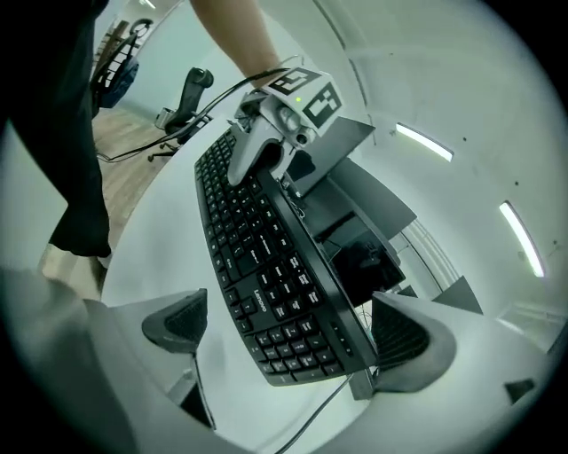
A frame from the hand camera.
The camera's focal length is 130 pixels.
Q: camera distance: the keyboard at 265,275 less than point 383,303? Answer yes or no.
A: No.
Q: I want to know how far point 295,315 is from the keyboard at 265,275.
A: 55 millimetres.
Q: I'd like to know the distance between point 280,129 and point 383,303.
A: 214 millimetres.
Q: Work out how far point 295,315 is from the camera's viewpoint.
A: 130 millimetres.
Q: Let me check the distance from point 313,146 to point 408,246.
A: 3119 millimetres.
